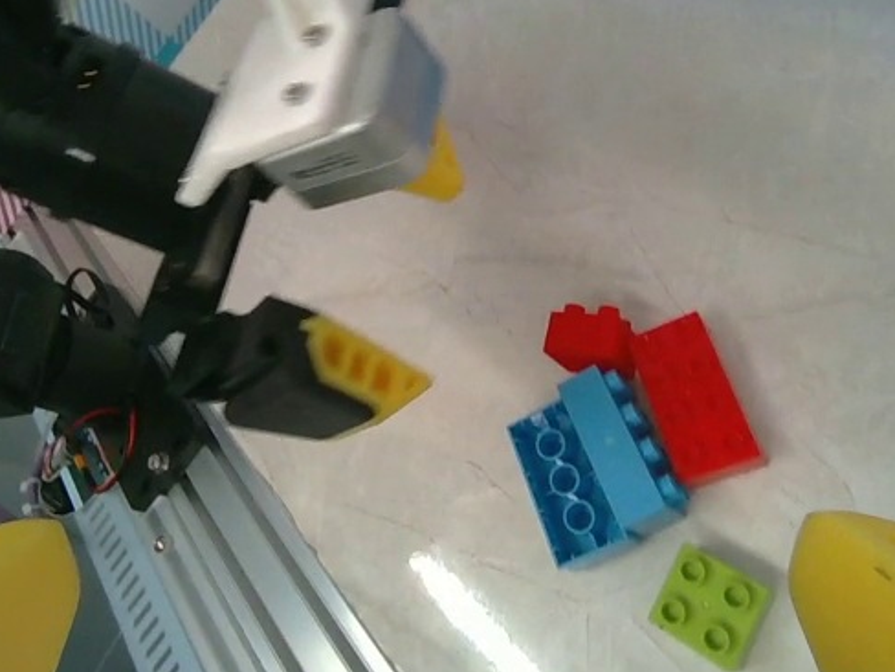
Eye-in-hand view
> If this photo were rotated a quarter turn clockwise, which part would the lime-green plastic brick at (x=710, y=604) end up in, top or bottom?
bottom
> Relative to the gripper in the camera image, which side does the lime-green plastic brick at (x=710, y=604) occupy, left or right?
right
